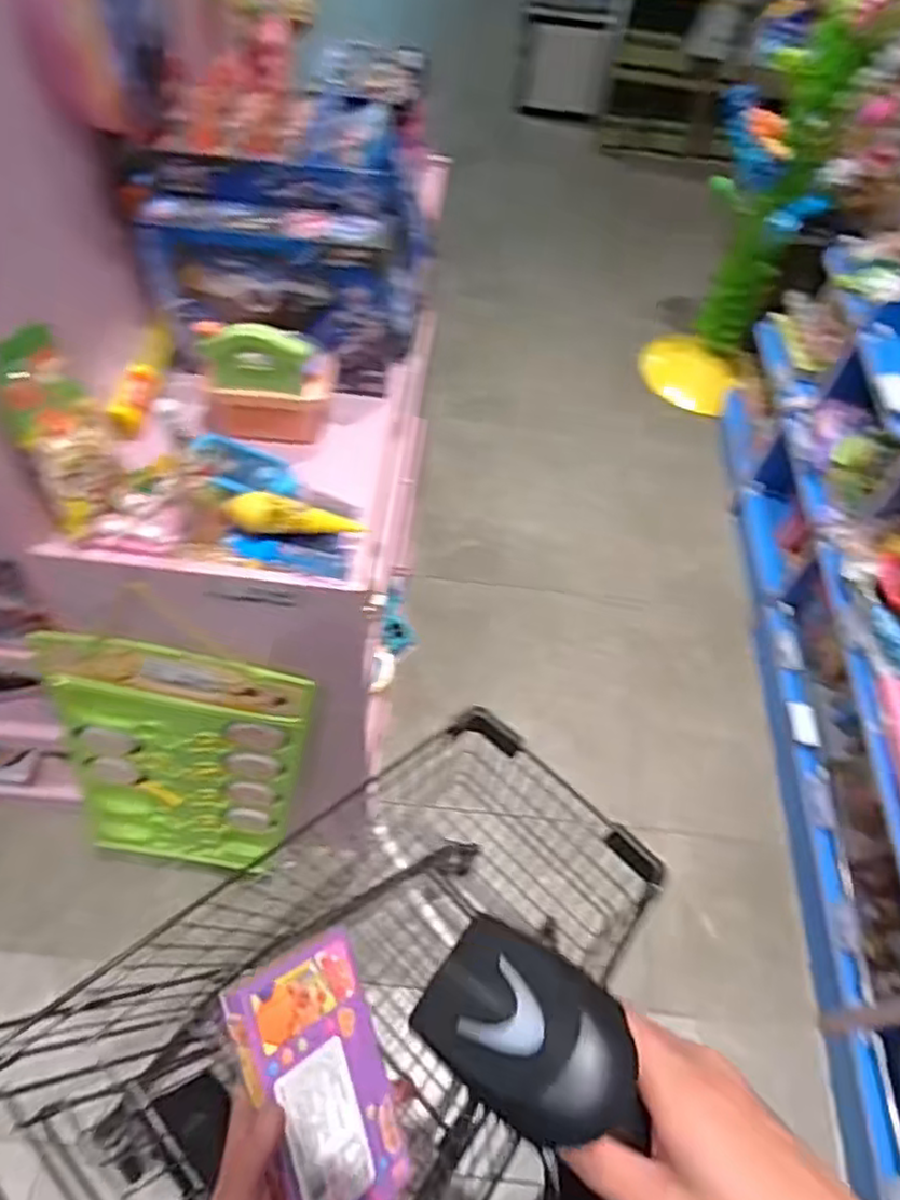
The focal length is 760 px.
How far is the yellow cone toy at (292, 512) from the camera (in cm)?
79.2
